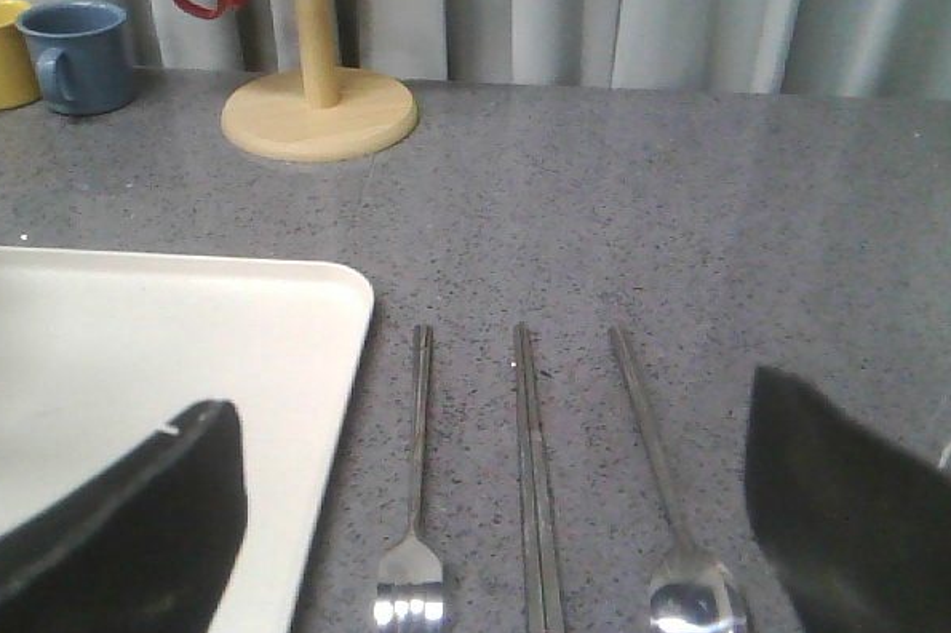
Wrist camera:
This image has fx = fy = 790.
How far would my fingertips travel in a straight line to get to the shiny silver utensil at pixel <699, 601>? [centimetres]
Looks like 22.1 cm.
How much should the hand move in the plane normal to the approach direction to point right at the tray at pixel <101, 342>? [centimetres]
The in-plane displacement from the gripper axis to the tray at pixel <101, 342> amounts to 19.6 cm left and 11.8 cm down.
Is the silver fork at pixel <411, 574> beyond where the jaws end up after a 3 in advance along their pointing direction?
yes
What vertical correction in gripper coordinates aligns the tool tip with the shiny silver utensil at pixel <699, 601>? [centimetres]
Move 16.0 cm down.
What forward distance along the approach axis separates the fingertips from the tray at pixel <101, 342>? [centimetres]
Still 25.2 cm.
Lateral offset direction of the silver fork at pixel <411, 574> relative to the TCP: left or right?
Looks like left.
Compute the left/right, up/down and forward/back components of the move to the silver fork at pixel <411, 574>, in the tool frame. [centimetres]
Move the gripper 3.2 cm left, 15.3 cm down and 13.6 cm forward.
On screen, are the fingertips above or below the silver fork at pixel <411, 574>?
In the frame, the fingertips are above the silver fork at pixel <411, 574>.
